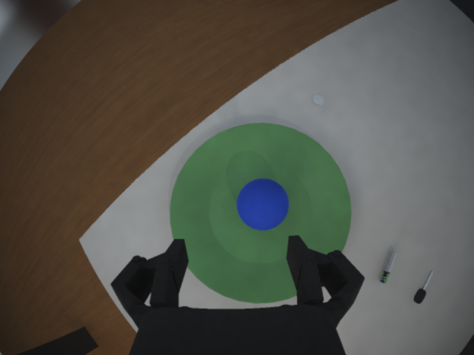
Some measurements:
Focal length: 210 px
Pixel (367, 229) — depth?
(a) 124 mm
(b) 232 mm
b
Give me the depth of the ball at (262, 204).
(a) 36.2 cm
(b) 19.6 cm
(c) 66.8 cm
b
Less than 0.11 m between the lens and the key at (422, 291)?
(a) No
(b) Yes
a
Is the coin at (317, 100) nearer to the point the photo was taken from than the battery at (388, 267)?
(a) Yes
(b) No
b
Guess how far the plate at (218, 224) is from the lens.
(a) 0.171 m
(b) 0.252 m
b
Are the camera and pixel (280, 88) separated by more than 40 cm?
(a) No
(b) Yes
a
